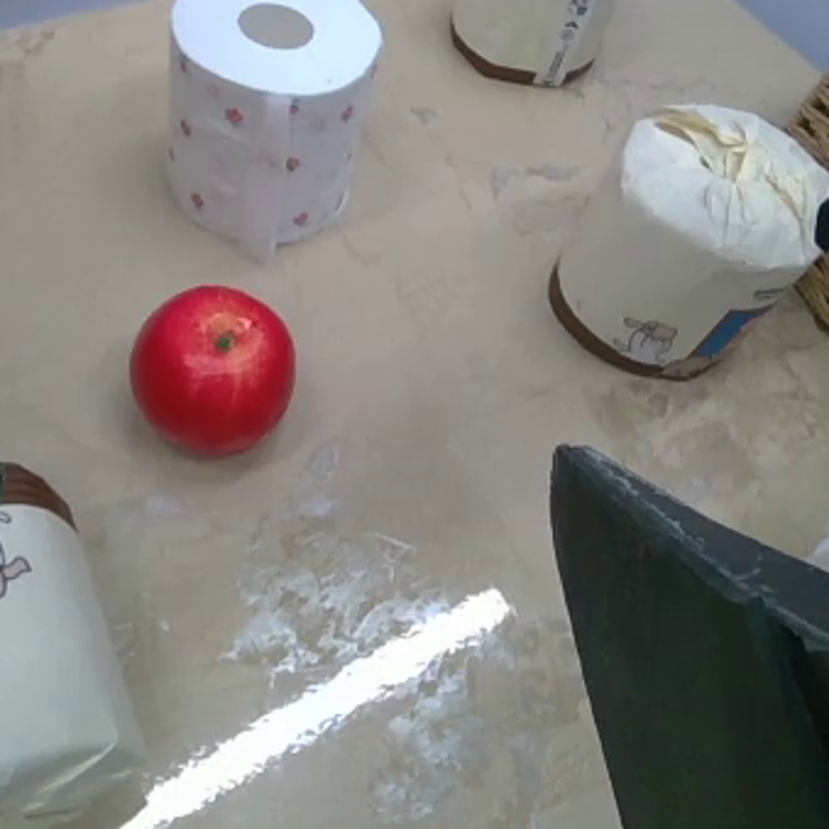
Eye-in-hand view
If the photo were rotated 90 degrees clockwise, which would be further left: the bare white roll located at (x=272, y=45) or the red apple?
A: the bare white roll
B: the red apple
B
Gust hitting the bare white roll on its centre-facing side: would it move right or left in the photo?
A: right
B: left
B
